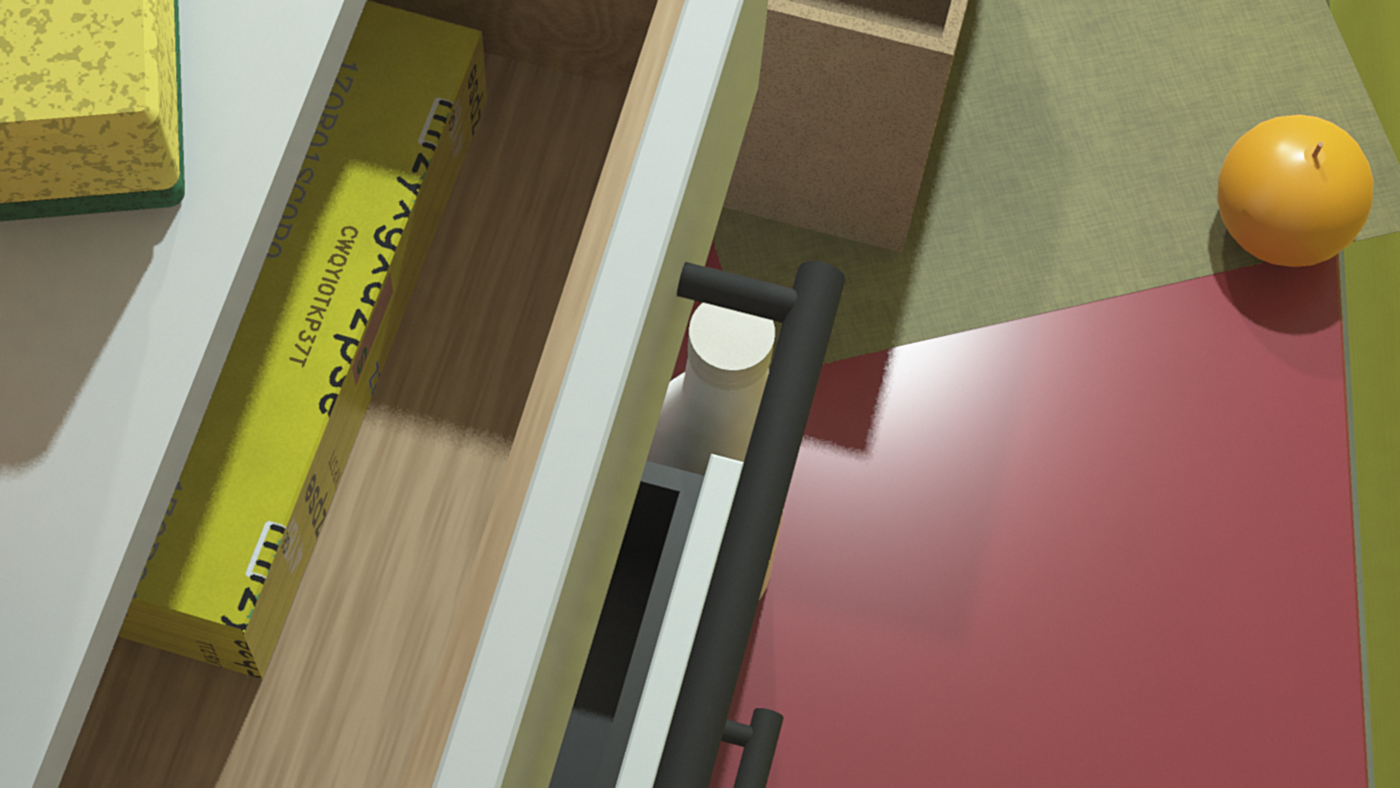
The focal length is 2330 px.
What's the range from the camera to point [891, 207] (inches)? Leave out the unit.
41.8
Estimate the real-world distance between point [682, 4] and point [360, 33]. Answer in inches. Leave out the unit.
3.5
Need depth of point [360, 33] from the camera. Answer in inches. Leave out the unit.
21.9
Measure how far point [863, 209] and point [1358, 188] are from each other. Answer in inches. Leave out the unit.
8.8
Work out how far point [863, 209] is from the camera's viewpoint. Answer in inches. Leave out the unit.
42.1
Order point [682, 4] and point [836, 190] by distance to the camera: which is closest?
point [682, 4]
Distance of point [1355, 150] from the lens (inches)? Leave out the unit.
41.7
